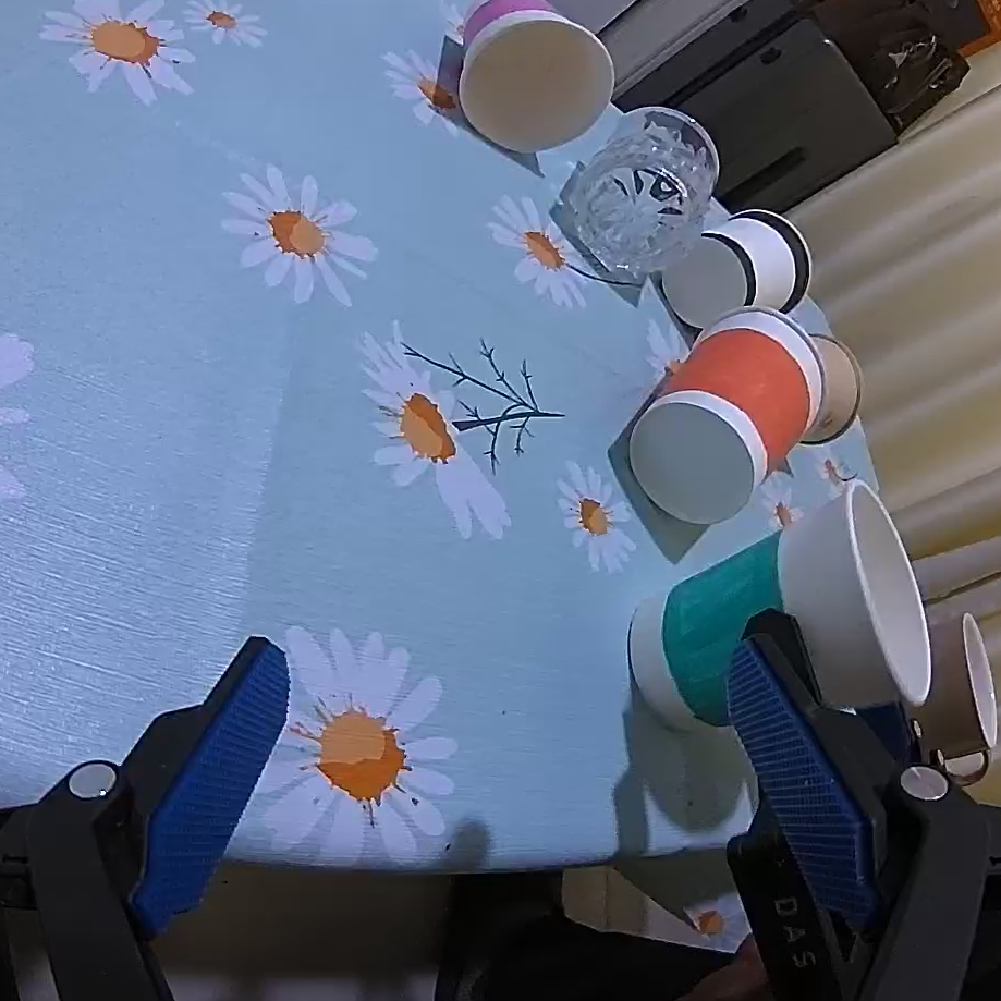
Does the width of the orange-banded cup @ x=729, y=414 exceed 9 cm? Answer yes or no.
No.
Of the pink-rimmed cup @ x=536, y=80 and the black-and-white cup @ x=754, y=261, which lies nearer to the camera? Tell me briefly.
Going with the pink-rimmed cup.
